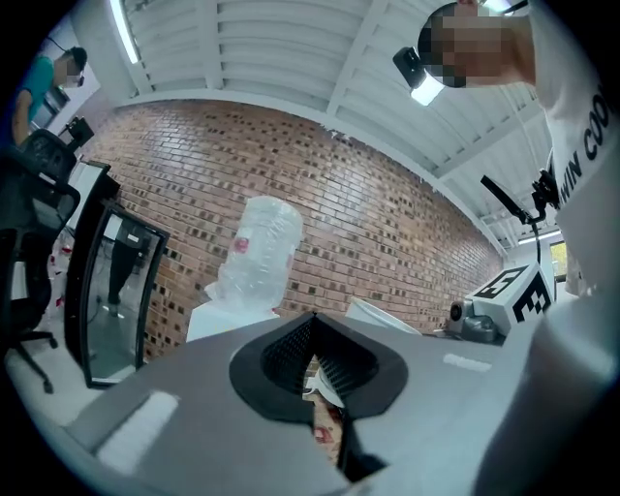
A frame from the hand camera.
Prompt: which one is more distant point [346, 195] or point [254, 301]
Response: Point [346, 195] sits farther back.

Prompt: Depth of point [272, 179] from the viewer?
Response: Around 92.1 cm.

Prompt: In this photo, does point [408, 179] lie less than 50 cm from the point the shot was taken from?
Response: no

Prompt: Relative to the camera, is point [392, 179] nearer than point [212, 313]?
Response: no

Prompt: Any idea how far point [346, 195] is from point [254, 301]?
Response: It comes to 92.3 cm.

